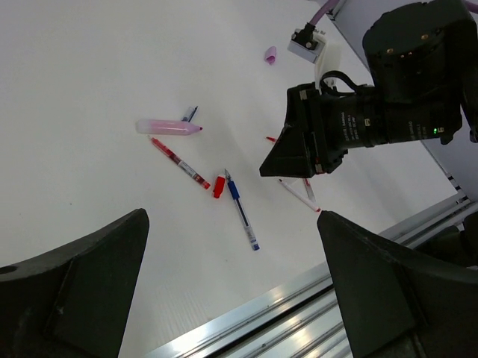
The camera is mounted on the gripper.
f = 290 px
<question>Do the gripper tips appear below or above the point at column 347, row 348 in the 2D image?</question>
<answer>Above.</answer>
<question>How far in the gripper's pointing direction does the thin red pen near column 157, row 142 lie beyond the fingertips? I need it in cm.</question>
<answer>25.3cm.</answer>
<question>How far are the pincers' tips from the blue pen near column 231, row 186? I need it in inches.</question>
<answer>12.2in.</answer>
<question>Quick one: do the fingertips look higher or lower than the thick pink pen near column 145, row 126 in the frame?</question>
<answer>Lower.</answer>
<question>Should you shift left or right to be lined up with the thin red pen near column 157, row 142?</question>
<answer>Left.</answer>
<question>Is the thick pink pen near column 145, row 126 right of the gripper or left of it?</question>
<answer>Left.</answer>
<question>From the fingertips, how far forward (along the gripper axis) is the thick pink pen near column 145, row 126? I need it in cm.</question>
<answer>27.4cm.</answer>
